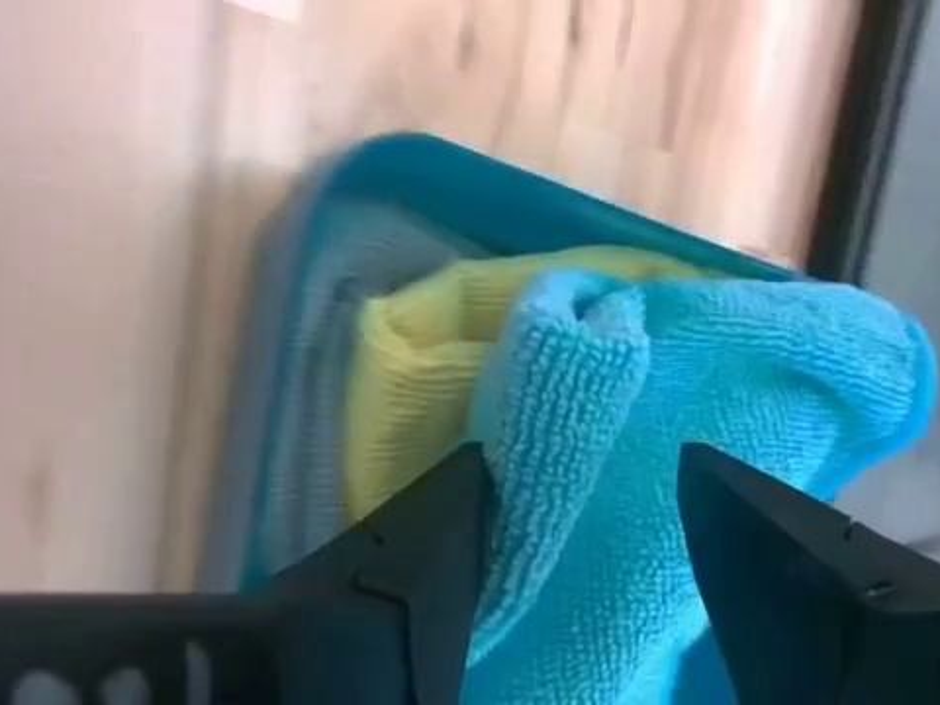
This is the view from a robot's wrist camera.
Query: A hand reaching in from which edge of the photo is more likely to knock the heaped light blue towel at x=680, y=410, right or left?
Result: right
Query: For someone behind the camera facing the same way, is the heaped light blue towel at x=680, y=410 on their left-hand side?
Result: no
